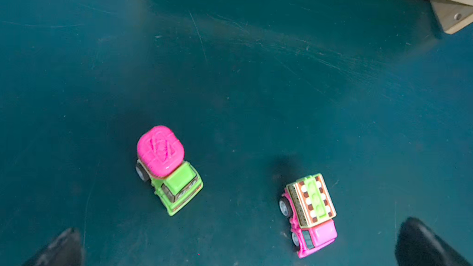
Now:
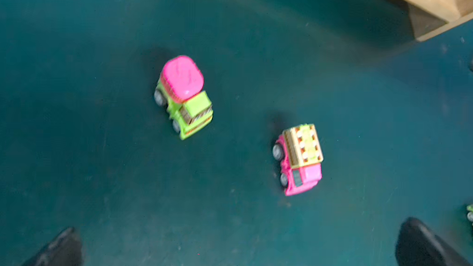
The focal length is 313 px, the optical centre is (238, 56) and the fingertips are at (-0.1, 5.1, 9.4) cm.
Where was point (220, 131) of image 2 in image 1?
[216, 195]
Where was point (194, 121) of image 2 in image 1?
[180, 196]
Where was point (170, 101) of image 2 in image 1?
[152, 177]
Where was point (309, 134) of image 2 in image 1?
[316, 186]
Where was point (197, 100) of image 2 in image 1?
[179, 173]
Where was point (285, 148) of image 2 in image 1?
[292, 205]
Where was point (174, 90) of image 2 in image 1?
[152, 167]
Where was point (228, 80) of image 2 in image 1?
[220, 133]
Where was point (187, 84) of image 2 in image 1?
[165, 159]
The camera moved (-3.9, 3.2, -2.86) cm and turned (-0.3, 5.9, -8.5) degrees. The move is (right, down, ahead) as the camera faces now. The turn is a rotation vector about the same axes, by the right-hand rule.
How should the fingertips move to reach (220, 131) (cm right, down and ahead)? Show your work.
Same point in image 1: (216, 195)
Lens distortion: small
With the camera's turn undone = (216, 195) rotated by (0.3, -5.9, 8.5) degrees = (163, 188)
Shift in x = 163 - 220 = -57 px
Pixels from centre = 163 - 238 = -75 px
Depth = (focal length * move right - pixels from centre * move ahead) / shift = (313 * (-3.9) - (-75) * (-2.86)) / (-57) = (-1220.7 - 214.5) / (-57) = -1435.2 / (-57) = 25.2 cm
Right of the camera ~ -1.4 cm
Down from the camera ~ 5.6 cm
From the fingertips = (right, down, depth) - fingertips = (-1.4, 5.6, 25.2) - (-0.1, 5.1, 9.4) = (-1.3, 0.5, 15.8) cm
Would the fingertips close on that exact spot? no
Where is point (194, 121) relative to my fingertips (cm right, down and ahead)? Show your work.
Same point in image 1: (180, 196)
Lens distortion: small
With the camera's turn undone = (180, 196) rotated by (0.3, -5.9, 8.5) degrees = (125, 185)
Shift in x = 125 - 194 = -69 px
Pixels from centre = 125 - 238 = -113 px
Depth = (focal length * move right - pixels from centre * move ahead) / shift = (313 * (-3.9) - (-113) * (-2.86)) / (-69) = (-1220.7 - 323.18) / (-69) = -1543.88 / (-69) = 22.4 cm
Right of the camera ~ -3.1 cm
Down from the camera ~ 4.3 cm
From the fingertips = (right, down, depth) - fingertips = (-3.1, 4.3, 22.4) - (-0.1, 5.1, 9.4) = (-3.0, -0.8, 13.0) cm
Would the fingertips close on that exact spot? no
